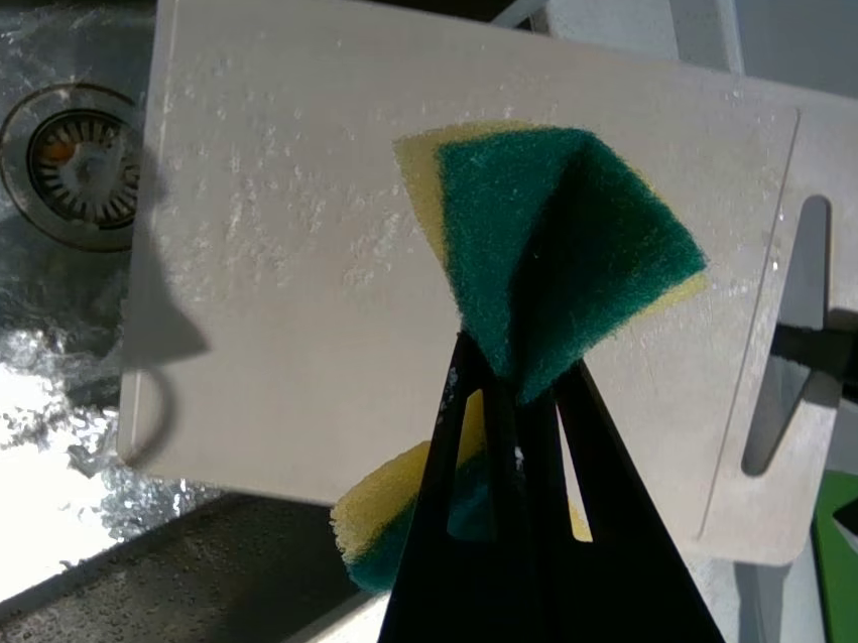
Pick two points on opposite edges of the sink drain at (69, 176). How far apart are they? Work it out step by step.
Actual size: about 11.6 cm
Opposite edges: (69, 85), (69, 245)
Size in pixels = 245 - 85 = 160 px
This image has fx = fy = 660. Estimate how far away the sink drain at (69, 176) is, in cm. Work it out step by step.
Distance = focal length * actual size / size in pixels = 660 * 11.6 / 160 = 47.9 cm
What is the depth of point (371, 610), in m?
0.352
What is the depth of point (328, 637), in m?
0.334
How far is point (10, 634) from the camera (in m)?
0.399
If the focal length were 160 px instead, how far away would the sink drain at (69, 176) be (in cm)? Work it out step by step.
Distance = focal length * actual size / size in pixels = 160 * 11.6 / 160 = 11.6 cm
